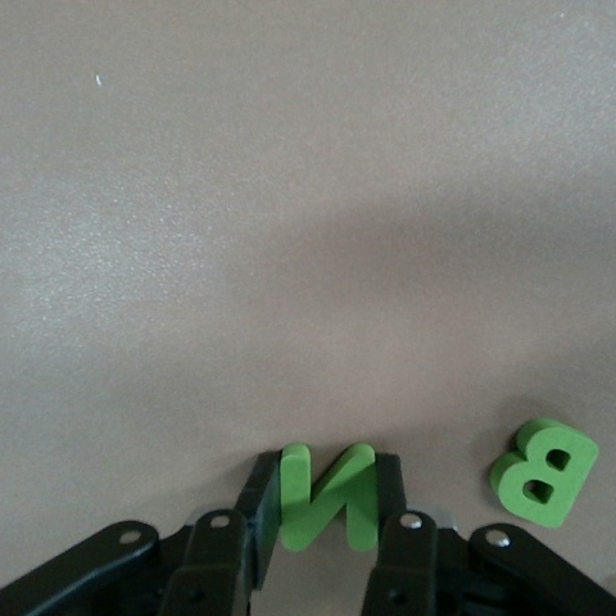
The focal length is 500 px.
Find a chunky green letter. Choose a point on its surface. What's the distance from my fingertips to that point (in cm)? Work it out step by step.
Where the fingertips would meet: at (327, 501), depth ~ 16.4 cm
Chunky green letter: at (538, 480), depth ~ 16.1 cm
Forward = object depth - fingertip depth = 16.1 - 16.4 = -0.3 cm
Right of the fingertips ~ 6.9 cm
Down from the fingertips ~ -0.8 cm
Distance = sqrt(forward**2 + right**2 + down**2) = sqrt((-0.3)**2 + 6.9**2 + (-0.8)**2) = 7.0 cm
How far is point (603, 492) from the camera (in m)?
0.164
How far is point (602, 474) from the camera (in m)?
0.163
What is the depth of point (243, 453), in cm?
15.8
